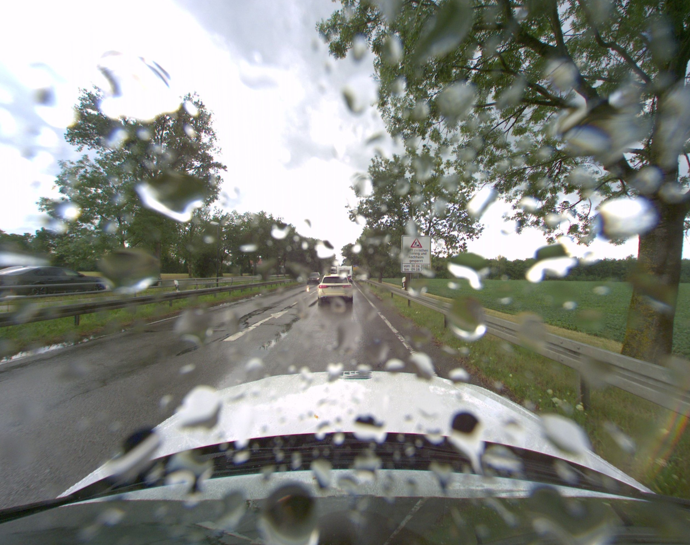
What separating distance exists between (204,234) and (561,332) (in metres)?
46.0

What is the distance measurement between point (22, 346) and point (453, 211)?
21.5m

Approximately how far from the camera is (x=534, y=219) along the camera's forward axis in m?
9.79

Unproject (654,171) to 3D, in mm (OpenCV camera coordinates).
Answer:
(5927, -1904, 5028)

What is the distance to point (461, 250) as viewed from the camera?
26.3m

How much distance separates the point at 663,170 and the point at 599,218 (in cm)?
582

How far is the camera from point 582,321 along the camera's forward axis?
46.1ft

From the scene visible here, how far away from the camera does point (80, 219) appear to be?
23.7m

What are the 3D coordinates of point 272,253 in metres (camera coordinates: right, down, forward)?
(-13.11, -3.30, 48.26)

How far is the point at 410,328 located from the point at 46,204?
109 feet

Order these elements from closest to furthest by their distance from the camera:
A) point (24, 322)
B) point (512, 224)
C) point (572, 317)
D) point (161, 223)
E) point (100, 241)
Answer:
point (24, 322)
point (512, 224)
point (572, 317)
point (100, 241)
point (161, 223)

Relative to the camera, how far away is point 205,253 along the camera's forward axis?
4862 centimetres

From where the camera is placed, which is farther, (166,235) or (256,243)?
(256,243)

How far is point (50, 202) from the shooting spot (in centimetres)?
2368

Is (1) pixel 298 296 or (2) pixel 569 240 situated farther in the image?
(1) pixel 298 296

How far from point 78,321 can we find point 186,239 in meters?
35.3

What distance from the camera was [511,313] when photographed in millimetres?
18449

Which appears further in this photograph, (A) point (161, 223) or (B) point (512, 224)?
(A) point (161, 223)

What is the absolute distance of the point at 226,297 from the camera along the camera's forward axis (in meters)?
15.7

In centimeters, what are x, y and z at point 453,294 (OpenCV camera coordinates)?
(1287, 264, 3126)

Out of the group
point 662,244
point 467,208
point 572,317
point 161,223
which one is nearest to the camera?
point 662,244

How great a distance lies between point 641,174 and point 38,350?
12902mm

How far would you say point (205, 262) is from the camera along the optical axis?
4953 cm
